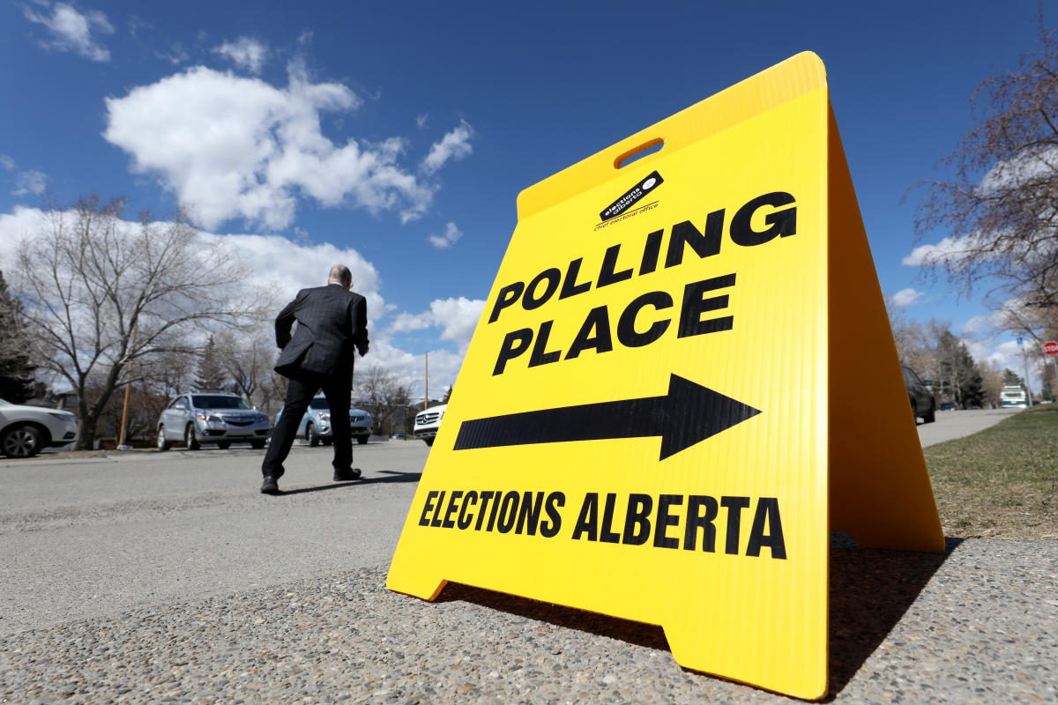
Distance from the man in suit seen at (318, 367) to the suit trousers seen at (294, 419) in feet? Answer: 1.6 feet
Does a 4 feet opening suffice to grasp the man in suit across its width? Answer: yes
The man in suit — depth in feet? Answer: 15.8 feet
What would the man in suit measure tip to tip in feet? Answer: 5.8 feet
